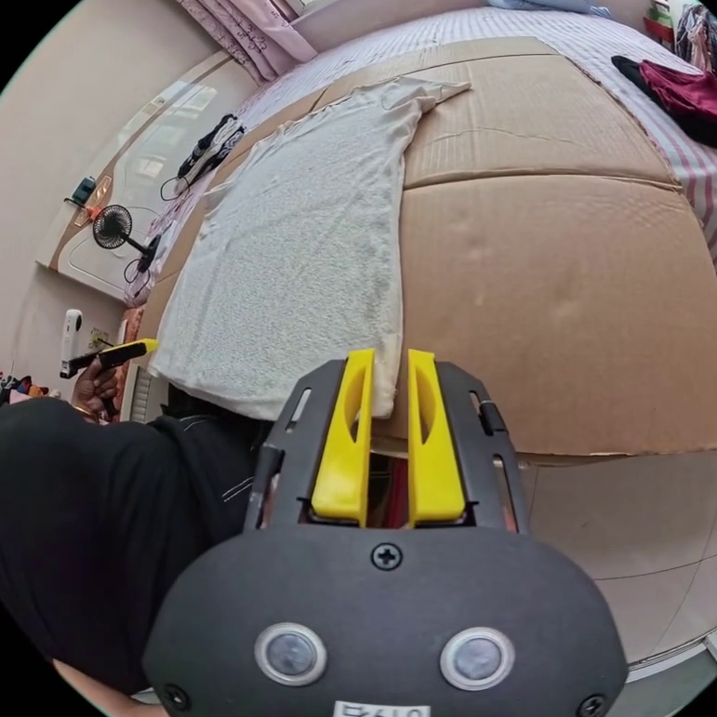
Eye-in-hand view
[request] camera to pixel [205, 398] distance pls
[reply] 44.7 cm
[request] Please tell me the depth of pixel [540, 403] as seen from the camera.
[reply] 18.5 cm
[request] I'd like to know the distance between pixel [587, 511] and pixel [205, 398].
[reply] 108.0 cm
[request] Pixel [571, 297] — depth?
[reply] 18.3 cm
[request] Along the viewing direction, how far away is pixel [270, 131]?
[reply] 76.6 cm
[request] depth of pixel [258, 153]
[reply] 66.9 cm
[request] Is pixel [486, 368] nearer the camera than pixel [587, 511], or is it the reverse?
[reply] Pixel [486, 368]
